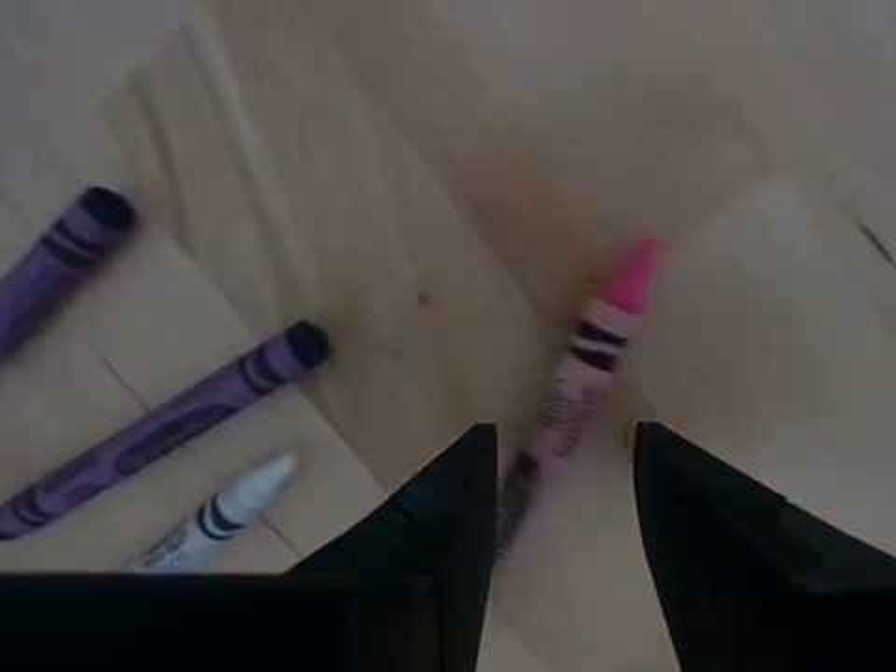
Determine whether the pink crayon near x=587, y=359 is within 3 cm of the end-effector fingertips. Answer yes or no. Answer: yes
